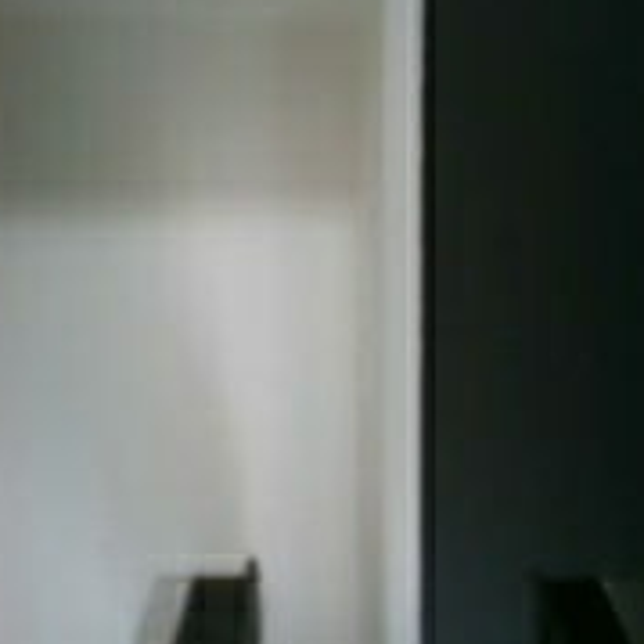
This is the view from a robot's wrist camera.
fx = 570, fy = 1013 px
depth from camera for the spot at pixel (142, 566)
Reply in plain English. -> Maybe 7.3 inches.
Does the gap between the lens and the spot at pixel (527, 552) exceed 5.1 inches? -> Yes.
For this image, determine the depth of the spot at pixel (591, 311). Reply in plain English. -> About 7.5 inches.
